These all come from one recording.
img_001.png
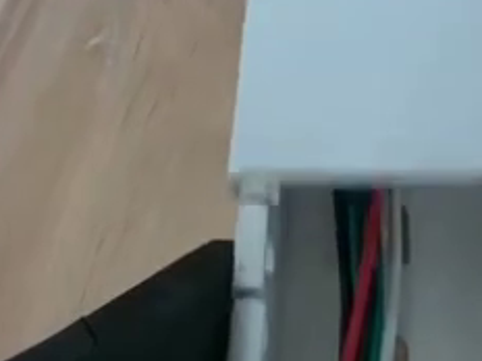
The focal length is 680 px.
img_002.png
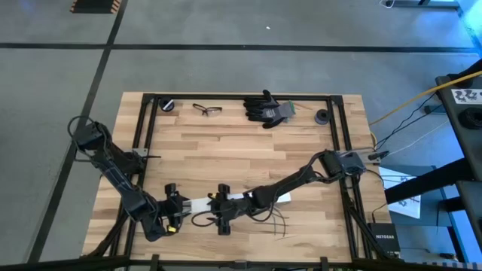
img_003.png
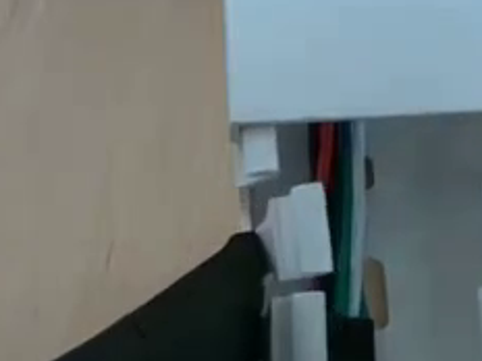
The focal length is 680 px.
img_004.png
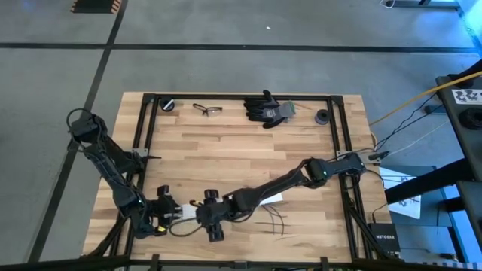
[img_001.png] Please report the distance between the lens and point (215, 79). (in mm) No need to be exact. I'd estimate 167 mm.
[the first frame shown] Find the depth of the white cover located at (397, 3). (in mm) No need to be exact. I'd estimate 104 mm.
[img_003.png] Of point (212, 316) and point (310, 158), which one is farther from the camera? Point (310, 158) sits farther back.
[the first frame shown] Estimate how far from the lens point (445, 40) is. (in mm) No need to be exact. Roughly 100 mm.
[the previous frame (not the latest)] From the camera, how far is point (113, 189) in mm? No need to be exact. 142 mm or so.
